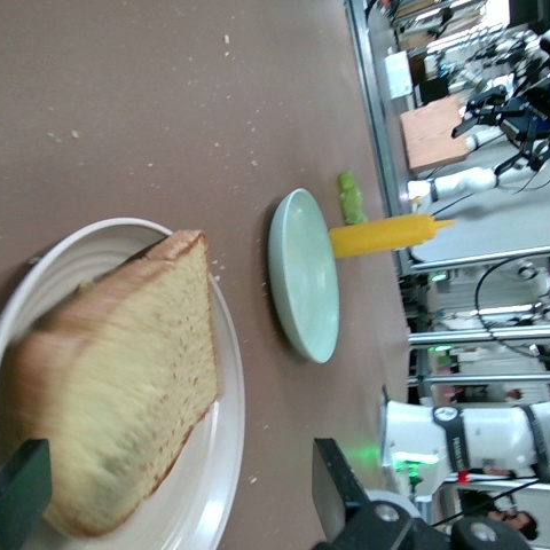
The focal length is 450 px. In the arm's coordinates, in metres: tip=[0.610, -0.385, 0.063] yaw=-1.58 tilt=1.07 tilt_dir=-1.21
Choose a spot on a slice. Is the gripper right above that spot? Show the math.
Slice: pixel (111, 378)
Where the gripper would land: (91, 441)
Offset right in the image ≈ 0.008 m
Offset up in the image ≈ 0.026 m
Image right, in the arm's axes = (cos(yaw), sin(yaw)) = (cos(-1.58), sin(-1.58)) = (-0.009, -1.000)
Image up, in the arm's axes = (-sin(yaw), cos(yaw)) = (1.000, -0.009)
Move = offset right × image right + offset up × image up = 0.008 × (-0.009, -1.000) + 0.026 × (1.000, -0.009) = (0.026, -0.008) m
New position = tip + move = (0.610, -0.385) + (0.026, -0.008) = (0.636, -0.393) m
Length of the move = √(0.026² + (-0.008)²) = 0.027 m
Lined up (within 0.02 m)? 0.027 ≥ 0.02, so no
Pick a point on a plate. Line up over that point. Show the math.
Plate: pixel (182, 516)
Where the gripper would land: (91, 441)
Offset right in the image ≈ 0.097 m
Offset up in the image ≈ -0.054 m
Image right, in the arm's axes = (cos(yaw), sin(yaw)) = (cos(-1.58), sin(-1.58)) = (-0.009, -1.000)
Image up, in the arm's axes = (-sin(yaw), cos(yaw)) = (1.000, -0.009)
Move = offset right × image right + offset up × image up = 0.097 × (-0.009, -1.000) + (-0.054) × (1.000, -0.009) = (-0.055, -0.097) m
New position = tip + move = (0.610, -0.385) + (-0.055, -0.097) = (0.555, -0.482) m
Length of the move = √((-0.055)² + (-0.097)²) = 0.112 m
Lined up already (within 0.02 m)? 0.112 ≥ 0.02, so no
